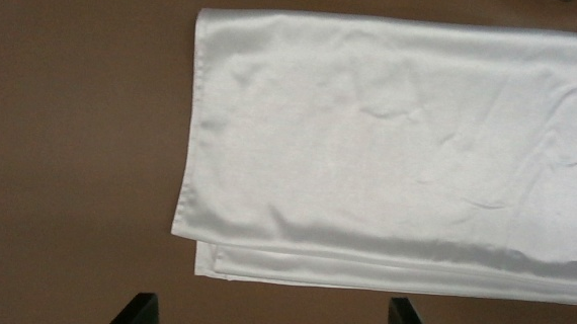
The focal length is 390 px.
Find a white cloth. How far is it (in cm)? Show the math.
Position in the image: (387, 154)
Edges: (394, 290), (413, 22)
Size in the image = √((413 − 394)² + (290 − 22)²) = 269 px
Physical size ≈ 35.3 cm
Distance from the camera = focal length × physical size ÷ size in the image = 390 × 35.3 ÷ 269 = 51.2 cm
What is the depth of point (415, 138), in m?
0.518
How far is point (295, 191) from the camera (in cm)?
51.9
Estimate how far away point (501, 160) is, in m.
0.513
